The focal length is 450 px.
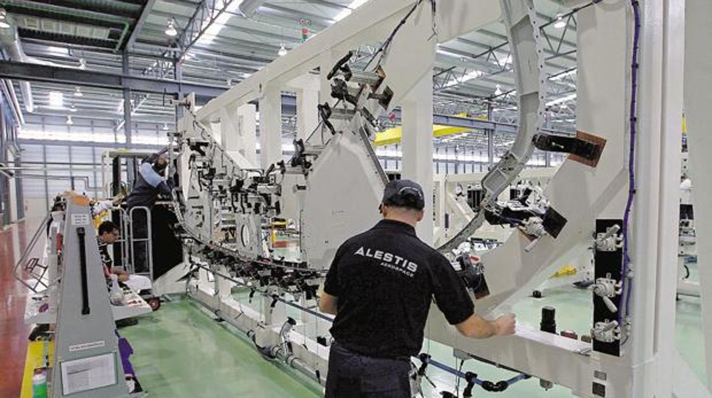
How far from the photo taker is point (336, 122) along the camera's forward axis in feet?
9.35

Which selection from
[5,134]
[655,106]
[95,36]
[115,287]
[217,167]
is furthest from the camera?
[5,134]

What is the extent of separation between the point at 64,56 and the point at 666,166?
1332cm

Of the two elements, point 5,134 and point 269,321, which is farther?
point 5,134

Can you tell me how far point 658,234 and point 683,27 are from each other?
68cm

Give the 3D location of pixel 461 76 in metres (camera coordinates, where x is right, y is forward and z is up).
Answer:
(2.96, 12.49, 3.43)

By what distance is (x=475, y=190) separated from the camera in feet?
12.6

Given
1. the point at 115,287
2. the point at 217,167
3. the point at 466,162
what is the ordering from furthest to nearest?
the point at 466,162, the point at 217,167, the point at 115,287

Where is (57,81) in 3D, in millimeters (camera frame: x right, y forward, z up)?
(-5793, 8648, 2276)

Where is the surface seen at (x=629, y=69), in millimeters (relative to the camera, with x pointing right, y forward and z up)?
(869, 1416, 411)

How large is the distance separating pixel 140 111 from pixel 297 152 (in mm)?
17147

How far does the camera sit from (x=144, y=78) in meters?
9.44

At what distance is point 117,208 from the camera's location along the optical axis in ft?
18.0

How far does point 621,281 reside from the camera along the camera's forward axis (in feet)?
4.57

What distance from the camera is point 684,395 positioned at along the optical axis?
1.57 meters

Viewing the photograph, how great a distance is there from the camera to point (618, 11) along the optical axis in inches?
56.9

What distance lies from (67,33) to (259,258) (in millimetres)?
8542

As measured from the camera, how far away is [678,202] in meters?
1.50

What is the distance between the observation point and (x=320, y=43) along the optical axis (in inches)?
123

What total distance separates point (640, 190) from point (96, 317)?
3095 millimetres

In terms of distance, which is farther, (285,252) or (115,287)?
(285,252)

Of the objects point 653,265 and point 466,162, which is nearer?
point 653,265

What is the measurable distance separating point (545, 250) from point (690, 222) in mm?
5915
